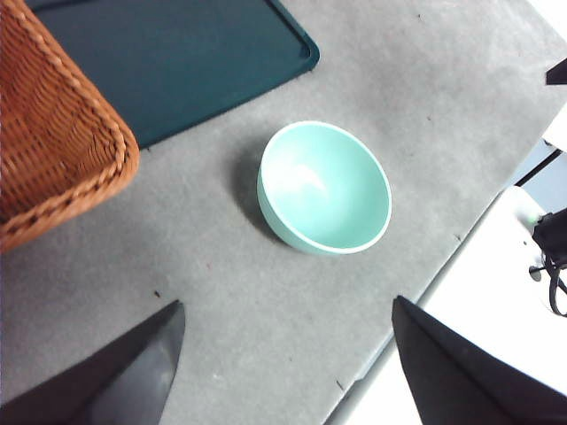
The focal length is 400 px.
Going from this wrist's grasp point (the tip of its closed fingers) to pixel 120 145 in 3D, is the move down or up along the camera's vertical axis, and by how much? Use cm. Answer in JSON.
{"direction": "up", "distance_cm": 7.3}

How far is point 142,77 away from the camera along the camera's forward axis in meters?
0.360

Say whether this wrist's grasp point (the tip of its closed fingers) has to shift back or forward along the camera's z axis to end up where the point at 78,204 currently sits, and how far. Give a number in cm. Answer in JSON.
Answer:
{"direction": "forward", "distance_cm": 11.4}

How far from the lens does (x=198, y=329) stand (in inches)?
11.62

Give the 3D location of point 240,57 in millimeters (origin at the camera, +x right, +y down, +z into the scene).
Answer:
(-51, -162, 419)

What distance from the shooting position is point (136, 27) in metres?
0.381

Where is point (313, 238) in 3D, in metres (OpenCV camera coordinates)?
(0.021, 0.023, 0.359)

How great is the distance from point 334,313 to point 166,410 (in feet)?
0.491

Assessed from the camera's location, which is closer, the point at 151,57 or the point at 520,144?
the point at 151,57

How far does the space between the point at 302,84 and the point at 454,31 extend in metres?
0.332

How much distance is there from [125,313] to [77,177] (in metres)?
0.103

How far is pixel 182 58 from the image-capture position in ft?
1.270

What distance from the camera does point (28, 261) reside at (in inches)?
10.59

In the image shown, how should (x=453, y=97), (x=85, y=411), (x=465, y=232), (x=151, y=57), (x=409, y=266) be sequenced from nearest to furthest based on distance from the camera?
(x=85, y=411) → (x=151, y=57) → (x=409, y=266) → (x=465, y=232) → (x=453, y=97)

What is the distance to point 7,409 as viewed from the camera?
0.230 feet

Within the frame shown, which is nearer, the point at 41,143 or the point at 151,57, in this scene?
the point at 41,143

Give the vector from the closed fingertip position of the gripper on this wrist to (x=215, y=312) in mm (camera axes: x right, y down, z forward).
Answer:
(-57, 46, 182)

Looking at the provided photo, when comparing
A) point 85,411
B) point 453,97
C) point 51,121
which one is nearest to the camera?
point 85,411

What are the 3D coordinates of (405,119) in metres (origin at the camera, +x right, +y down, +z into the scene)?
(0.140, -0.115, 0.492)

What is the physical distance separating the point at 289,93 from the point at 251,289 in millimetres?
221

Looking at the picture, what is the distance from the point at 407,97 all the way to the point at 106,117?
375mm

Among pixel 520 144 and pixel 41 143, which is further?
pixel 520 144

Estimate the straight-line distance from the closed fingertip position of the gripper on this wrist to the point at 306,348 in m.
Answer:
0.215

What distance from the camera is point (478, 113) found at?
0.560 meters

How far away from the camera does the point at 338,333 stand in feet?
1.116

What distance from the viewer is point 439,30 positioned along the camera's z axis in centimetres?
61.1

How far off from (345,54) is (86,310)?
400 millimetres
